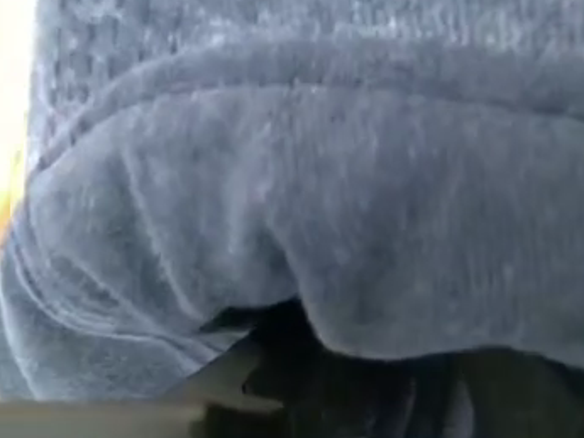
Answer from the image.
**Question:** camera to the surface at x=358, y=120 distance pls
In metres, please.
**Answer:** Depth: 0.063 metres.

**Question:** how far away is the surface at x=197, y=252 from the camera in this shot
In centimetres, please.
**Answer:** Maybe 7.5 centimetres.

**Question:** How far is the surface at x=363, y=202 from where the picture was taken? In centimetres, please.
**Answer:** Approximately 6.3 centimetres.

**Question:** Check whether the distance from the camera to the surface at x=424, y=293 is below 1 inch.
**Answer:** nope

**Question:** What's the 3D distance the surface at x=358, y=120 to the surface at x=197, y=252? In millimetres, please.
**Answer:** 28 millimetres

